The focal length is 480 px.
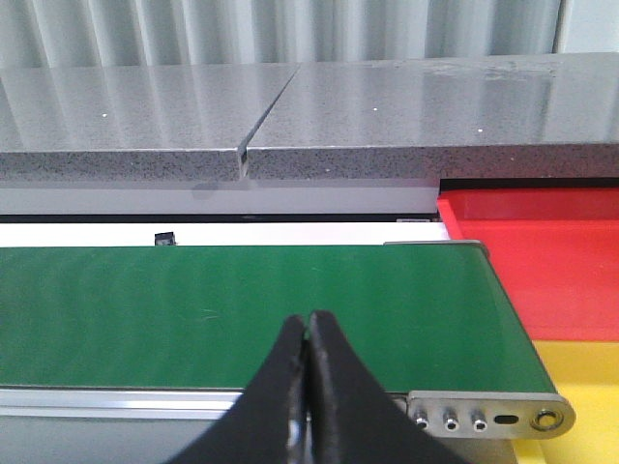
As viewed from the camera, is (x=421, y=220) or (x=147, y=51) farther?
(x=147, y=51)

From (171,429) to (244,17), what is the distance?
0.941 meters

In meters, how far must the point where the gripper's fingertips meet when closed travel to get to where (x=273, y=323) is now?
0.182

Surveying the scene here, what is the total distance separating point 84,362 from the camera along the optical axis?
27.1cm

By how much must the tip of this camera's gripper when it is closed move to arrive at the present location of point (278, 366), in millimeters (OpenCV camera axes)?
(-8, -5, -30)

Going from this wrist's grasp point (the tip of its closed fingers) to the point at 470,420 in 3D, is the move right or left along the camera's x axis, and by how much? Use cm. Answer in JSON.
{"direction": "right", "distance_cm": 7.8}

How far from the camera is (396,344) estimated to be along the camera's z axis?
0.892ft

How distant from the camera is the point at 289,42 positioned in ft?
3.443

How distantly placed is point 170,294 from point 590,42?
1.011 m

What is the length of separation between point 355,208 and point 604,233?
263 millimetres

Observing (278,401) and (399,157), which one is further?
(399,157)

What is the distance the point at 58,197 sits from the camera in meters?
0.581

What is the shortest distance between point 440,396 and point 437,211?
0.342 meters

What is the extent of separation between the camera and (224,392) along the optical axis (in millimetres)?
248

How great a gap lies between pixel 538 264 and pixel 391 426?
44.4 cm

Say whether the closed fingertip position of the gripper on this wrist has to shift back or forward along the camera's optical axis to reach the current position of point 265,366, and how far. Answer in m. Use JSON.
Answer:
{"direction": "back", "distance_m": 0.029}

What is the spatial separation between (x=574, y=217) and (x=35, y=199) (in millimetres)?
627

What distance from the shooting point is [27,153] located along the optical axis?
0.541 meters

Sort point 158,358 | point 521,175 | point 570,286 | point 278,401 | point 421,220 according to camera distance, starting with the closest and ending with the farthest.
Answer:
point 278,401 → point 158,358 → point 570,286 → point 521,175 → point 421,220

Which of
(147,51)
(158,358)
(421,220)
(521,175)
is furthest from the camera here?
(147,51)

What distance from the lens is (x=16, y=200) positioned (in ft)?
1.930

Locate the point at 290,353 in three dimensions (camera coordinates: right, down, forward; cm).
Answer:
(-0.3, 2.5, 9.2)

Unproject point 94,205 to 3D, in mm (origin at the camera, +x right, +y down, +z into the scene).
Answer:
(-259, -19, 584)

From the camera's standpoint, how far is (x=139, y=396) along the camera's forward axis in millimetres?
251

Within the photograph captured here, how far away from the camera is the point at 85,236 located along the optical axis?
557 mm

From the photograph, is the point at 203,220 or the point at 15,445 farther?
the point at 203,220

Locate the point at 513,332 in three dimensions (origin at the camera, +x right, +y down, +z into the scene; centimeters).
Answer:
(12.0, 6.4, 27.8)
